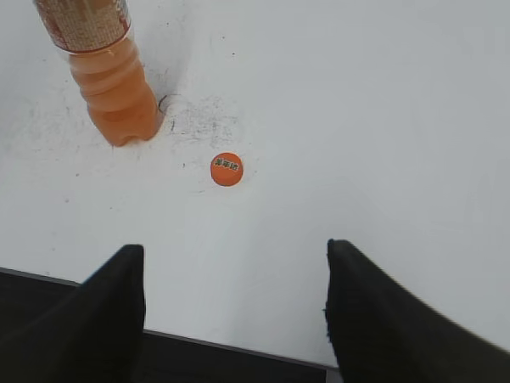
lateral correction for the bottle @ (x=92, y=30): 0.093 m left
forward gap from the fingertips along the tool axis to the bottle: 0.202 m
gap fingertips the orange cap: 0.244 m
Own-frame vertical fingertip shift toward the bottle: up
